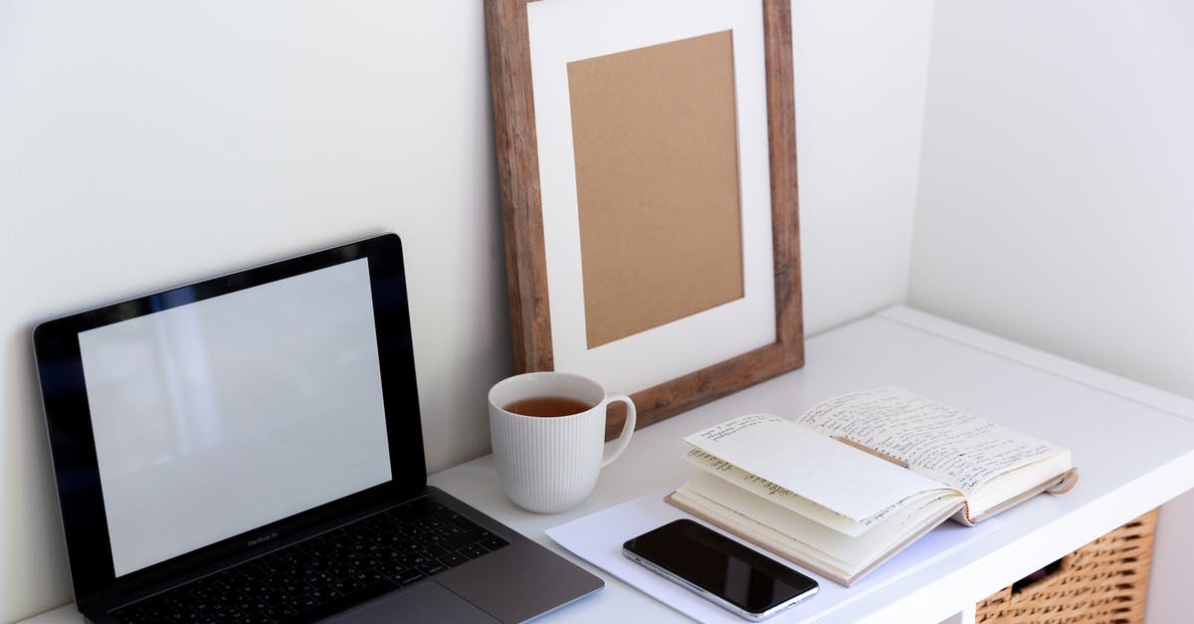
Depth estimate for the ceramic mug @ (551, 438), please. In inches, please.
53.4 in
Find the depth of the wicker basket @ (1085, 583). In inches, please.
60.7 in
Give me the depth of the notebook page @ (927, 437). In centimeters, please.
143.3 cm
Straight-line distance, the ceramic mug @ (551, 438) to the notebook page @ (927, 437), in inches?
11.3 in
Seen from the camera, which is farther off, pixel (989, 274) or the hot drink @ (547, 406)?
pixel (989, 274)
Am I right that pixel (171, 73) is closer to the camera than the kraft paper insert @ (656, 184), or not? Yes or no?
yes
